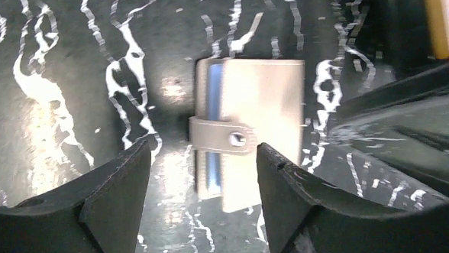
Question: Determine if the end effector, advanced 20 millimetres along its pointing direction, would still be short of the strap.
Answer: Yes.

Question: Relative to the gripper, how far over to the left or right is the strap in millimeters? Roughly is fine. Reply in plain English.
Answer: The side offset from the fingertips to the strap works out to 7 millimetres right.

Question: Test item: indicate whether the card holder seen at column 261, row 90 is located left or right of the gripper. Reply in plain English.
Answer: To reach the card holder seen at column 261, row 90, the hand has to go right.

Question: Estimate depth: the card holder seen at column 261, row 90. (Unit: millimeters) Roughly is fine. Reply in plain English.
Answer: The camera is separated from the card holder seen at column 261, row 90 by 208 millimetres.

